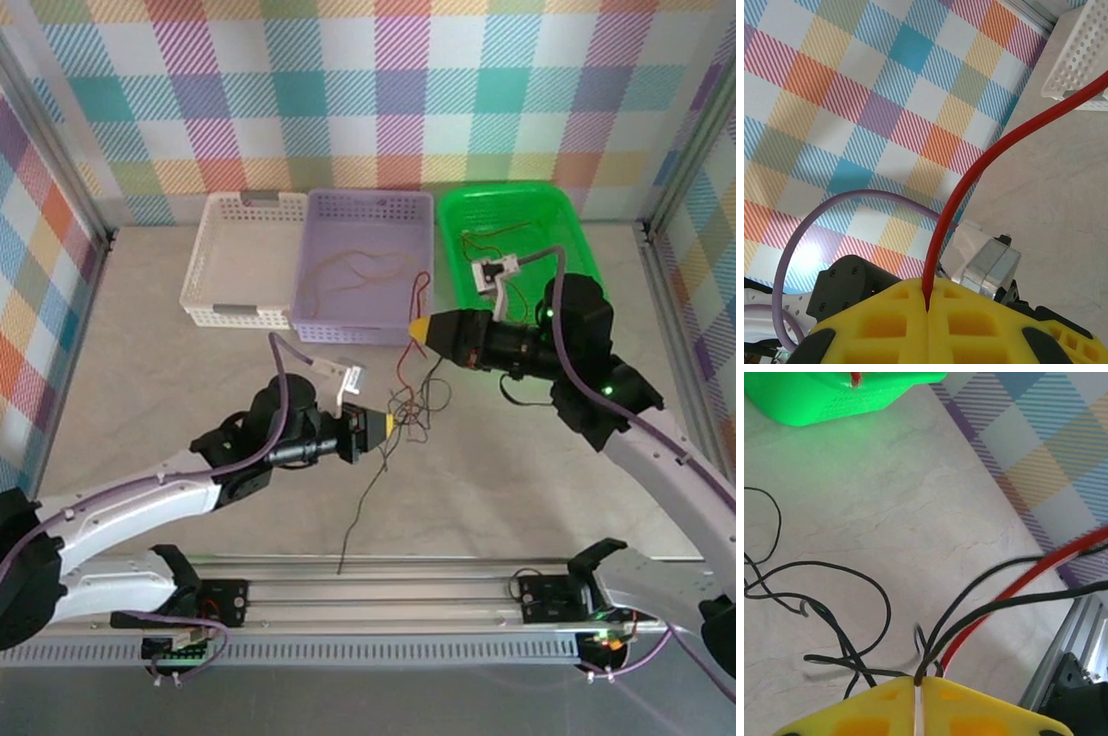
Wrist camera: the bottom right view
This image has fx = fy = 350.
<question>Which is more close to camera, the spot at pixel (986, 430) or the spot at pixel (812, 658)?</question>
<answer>spot at pixel (812, 658)</answer>
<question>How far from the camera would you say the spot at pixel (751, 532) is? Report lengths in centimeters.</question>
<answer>27.1</answer>
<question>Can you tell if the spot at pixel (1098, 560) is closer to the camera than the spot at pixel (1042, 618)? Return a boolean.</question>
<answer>false</answer>
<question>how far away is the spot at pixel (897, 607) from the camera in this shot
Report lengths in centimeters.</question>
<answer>33.5</answer>
